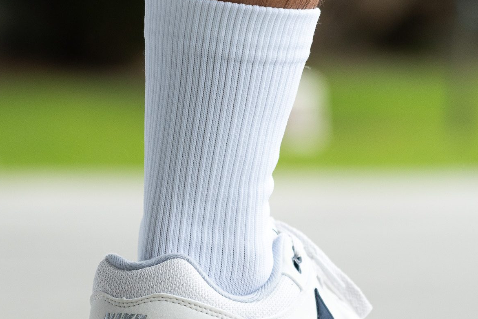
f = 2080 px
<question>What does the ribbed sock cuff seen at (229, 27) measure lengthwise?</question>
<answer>80 mm</answer>
